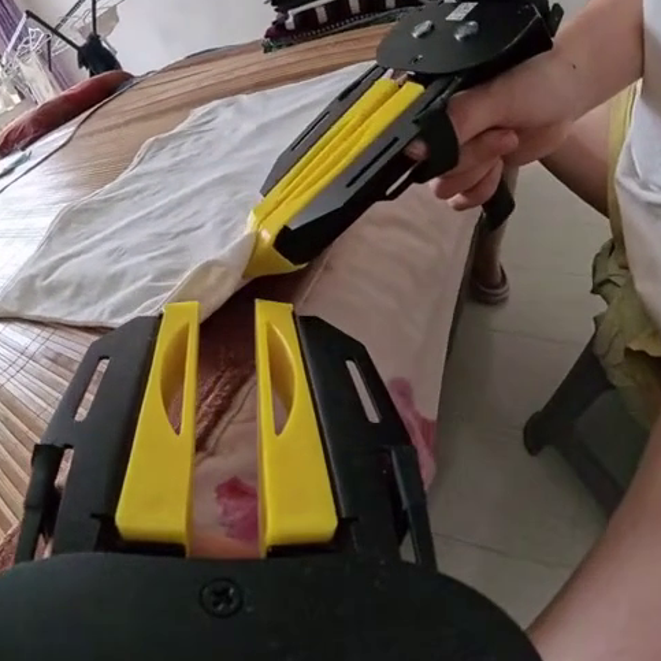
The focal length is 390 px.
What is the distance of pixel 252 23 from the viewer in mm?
2649

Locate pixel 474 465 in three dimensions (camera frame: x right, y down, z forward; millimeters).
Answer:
(371, 332, 932)

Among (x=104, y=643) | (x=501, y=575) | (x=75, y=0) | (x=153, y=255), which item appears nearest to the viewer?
(x=104, y=643)

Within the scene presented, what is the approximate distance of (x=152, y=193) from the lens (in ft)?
1.62

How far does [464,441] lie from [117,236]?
0.92 m

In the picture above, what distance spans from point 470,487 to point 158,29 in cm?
418.1

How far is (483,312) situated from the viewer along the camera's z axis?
1.22 meters

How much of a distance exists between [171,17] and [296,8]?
2.89 m

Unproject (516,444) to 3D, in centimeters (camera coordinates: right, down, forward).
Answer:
(48.9, 28.6, 94.5)

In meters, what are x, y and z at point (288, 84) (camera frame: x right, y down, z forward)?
(-0.063, -0.513, 0.714)

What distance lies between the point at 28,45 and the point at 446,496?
4108 mm

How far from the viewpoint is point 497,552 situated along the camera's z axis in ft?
2.57

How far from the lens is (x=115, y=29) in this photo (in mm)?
2731

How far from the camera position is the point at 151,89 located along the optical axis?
3.700 feet

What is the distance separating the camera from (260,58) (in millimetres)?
969

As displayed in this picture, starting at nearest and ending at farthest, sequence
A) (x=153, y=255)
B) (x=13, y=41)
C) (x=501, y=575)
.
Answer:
1. (x=153, y=255)
2. (x=501, y=575)
3. (x=13, y=41)

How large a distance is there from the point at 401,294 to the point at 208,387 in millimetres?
195

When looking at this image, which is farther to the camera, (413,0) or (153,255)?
(413,0)

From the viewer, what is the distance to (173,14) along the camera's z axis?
261.5 cm

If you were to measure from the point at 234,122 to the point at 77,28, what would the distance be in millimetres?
3355

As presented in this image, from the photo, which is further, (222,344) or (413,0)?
(413,0)

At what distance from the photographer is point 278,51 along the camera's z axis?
3.164 ft

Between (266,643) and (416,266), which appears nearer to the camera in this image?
(266,643)
